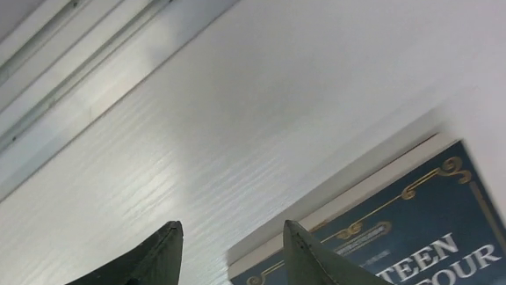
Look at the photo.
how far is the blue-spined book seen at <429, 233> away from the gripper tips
My estimate: 11.5 centimeters.
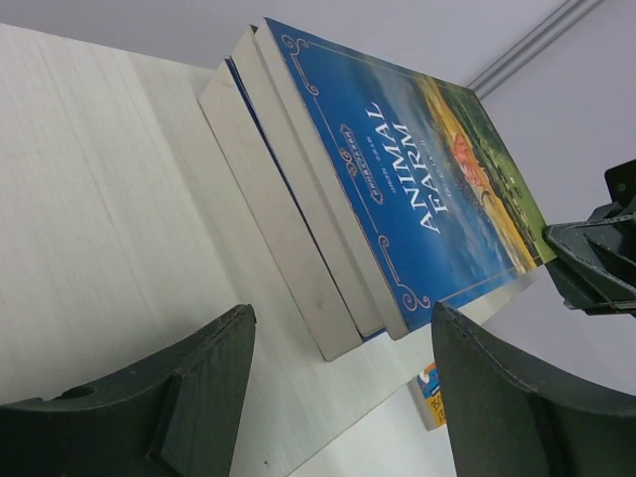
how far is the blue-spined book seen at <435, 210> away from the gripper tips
My estimate: 8.9 centimeters.
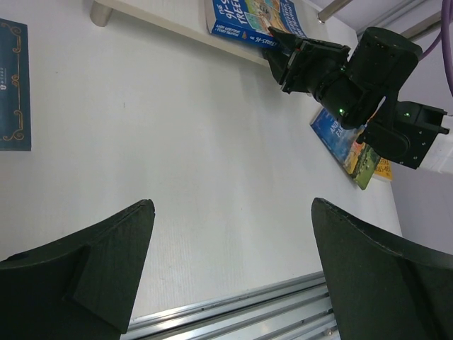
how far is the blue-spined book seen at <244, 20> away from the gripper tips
My estimate: 37.9 centimeters.
